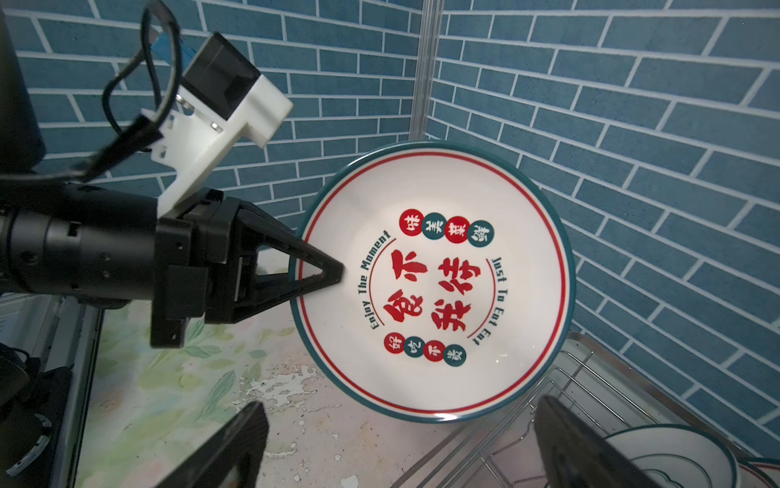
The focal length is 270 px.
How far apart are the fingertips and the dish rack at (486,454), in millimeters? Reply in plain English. Straight-line range from the fingertips to the dish rack at (486,454): 353 mm.
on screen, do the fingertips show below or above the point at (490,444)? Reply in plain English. The fingertips appear above the point at (490,444) in the shot.
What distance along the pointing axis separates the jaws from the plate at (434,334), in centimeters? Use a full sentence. The fingertips would draw level with the plate at (434,334) after a forward move of 10.5 cm.
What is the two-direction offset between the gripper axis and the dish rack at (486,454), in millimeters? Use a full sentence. The alignment correction needed for the dish rack at (486,454) in the tool frame is 120 mm to the right and 295 mm down.
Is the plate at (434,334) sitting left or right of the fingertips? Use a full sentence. Relative to my fingers, the plate at (434,334) is on my right.
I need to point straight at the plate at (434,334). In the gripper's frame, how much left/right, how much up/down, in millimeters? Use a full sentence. In the gripper's own frame, pointing the fingers straight at the plate at (434,334) calls for a shift of 32 mm to the right and 61 mm down.
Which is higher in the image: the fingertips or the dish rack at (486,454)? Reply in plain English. The fingertips are higher in the image.
